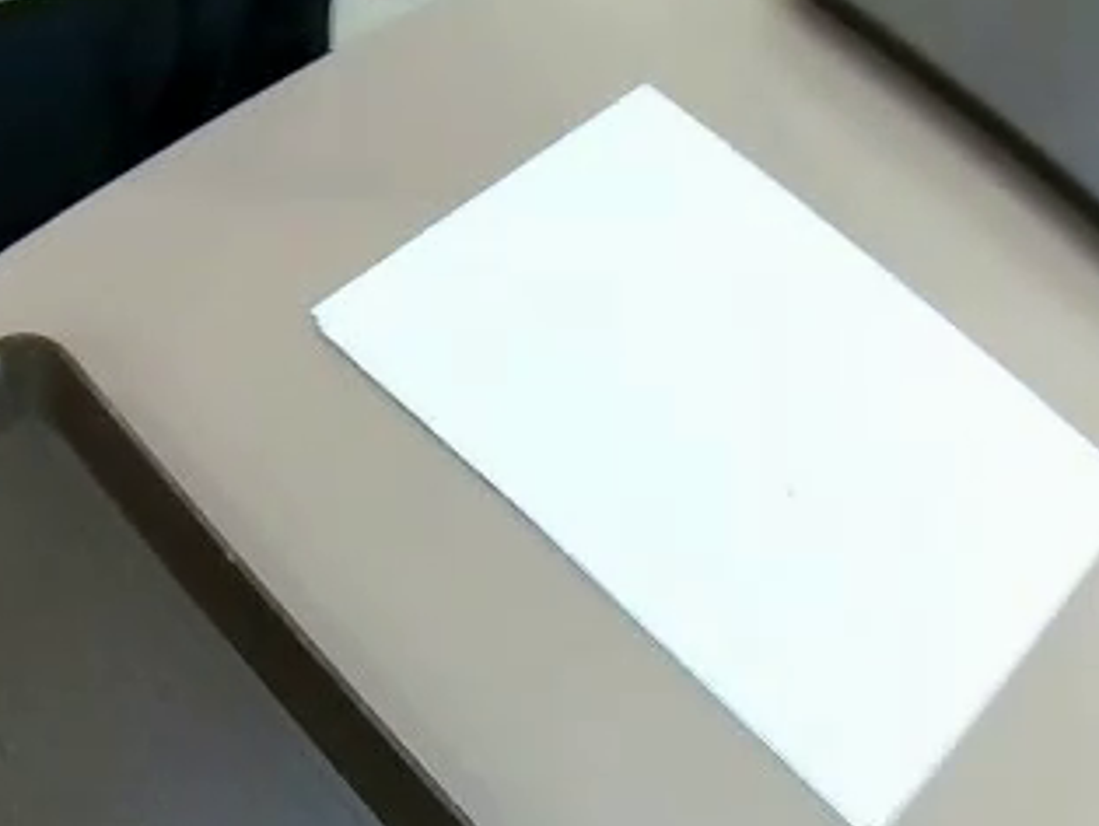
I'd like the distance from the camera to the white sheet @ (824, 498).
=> 19.7in
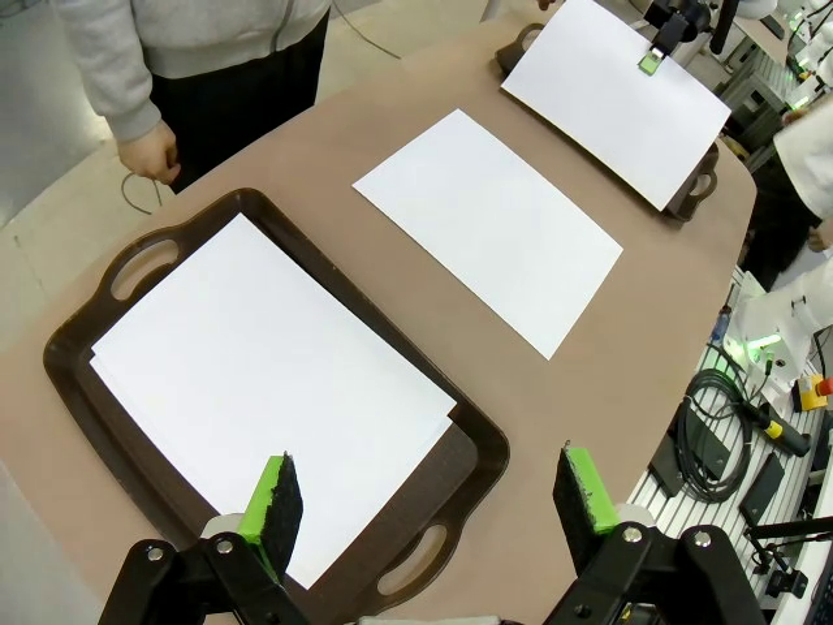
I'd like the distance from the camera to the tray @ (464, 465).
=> 17.2in
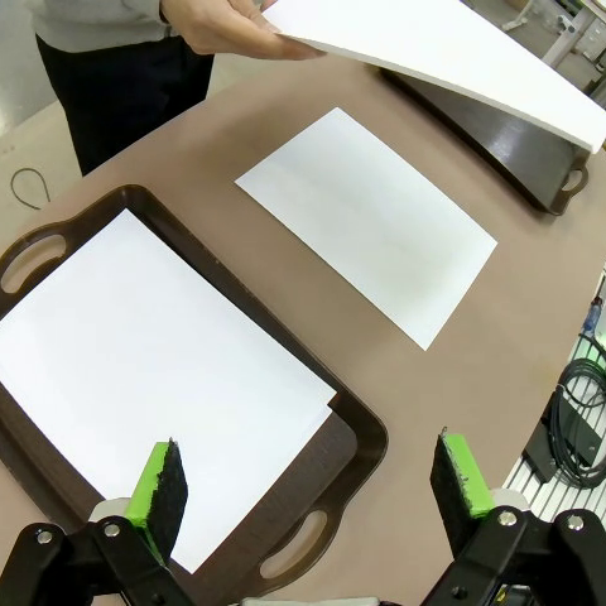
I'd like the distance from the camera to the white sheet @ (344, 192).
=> 21.8in
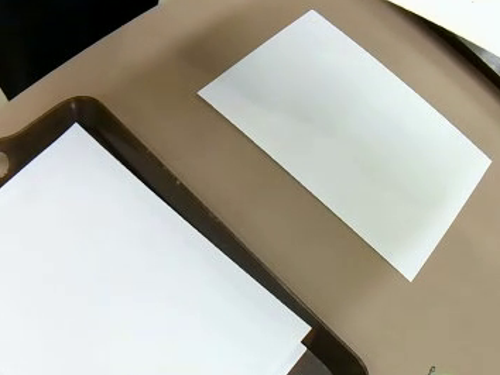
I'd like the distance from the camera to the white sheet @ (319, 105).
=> 21.8in
